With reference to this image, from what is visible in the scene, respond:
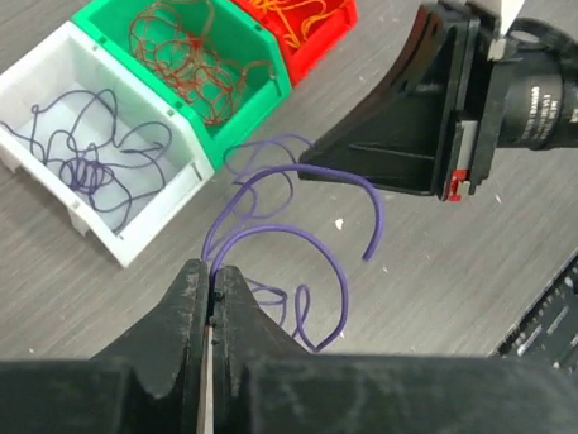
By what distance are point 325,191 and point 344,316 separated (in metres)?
0.12

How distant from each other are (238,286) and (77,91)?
1.506ft

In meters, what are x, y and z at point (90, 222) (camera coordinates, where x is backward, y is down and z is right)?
(-0.414, 0.004, -0.157)

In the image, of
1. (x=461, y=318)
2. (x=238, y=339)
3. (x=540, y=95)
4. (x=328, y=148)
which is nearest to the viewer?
(x=238, y=339)

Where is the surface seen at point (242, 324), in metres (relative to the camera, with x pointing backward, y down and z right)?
(-0.096, 0.019, -0.008)

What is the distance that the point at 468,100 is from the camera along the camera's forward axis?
0.999 ft

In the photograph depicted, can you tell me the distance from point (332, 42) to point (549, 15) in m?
0.32

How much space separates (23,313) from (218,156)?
221 millimetres

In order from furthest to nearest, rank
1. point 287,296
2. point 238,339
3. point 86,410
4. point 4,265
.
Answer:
1. point 287,296
2. point 4,265
3. point 238,339
4. point 86,410

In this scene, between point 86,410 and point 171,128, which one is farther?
point 171,128

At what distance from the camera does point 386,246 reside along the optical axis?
1.849ft

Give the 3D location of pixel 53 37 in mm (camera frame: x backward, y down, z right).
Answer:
(-445, -155, -203)

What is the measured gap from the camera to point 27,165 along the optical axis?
0.41 metres

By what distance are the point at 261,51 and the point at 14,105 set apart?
0.758ft

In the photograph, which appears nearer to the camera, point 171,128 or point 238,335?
point 238,335

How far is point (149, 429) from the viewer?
45mm

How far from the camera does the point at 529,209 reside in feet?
2.05

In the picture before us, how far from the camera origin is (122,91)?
46.9 cm

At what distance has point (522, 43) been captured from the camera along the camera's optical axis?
1.003ft

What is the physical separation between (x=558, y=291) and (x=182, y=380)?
0.61m

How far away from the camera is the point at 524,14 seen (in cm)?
70.9

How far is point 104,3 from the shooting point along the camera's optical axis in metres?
0.47
